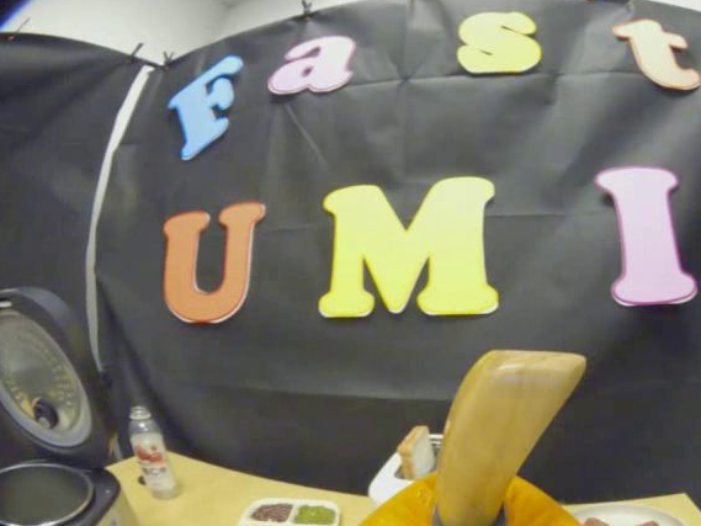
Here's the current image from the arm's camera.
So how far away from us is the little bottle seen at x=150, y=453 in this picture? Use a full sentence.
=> In camera coordinates, the little bottle seen at x=150, y=453 has a depth of 21.8in.
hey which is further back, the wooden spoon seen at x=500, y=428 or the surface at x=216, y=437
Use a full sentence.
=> Of the wooden spoon seen at x=500, y=428 and the surface at x=216, y=437, the more remote from the camera is the surface at x=216, y=437.
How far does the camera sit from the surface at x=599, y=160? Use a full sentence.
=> The surface at x=599, y=160 has a depth from the camera of 24.8in.
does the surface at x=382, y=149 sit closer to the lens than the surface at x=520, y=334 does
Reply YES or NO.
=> NO
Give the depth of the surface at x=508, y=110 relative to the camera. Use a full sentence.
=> Seen from the camera, the surface at x=508, y=110 lies at a depth of 28.7in.
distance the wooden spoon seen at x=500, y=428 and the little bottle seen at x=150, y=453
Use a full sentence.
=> The direct distance between the wooden spoon seen at x=500, y=428 and the little bottle seen at x=150, y=453 works out to 27.1in.
